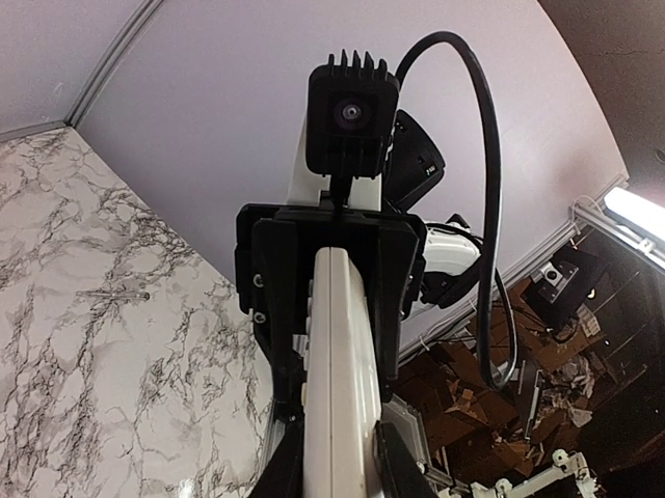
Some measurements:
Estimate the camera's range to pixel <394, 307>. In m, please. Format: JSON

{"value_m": 0.135}

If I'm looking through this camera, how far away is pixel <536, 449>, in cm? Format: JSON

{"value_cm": 282.2}

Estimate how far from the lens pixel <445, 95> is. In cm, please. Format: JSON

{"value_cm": 63.7}

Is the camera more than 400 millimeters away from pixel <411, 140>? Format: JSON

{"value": false}

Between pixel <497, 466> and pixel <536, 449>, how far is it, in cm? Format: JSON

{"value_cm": 58.1}

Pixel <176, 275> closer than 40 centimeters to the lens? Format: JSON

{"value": false}

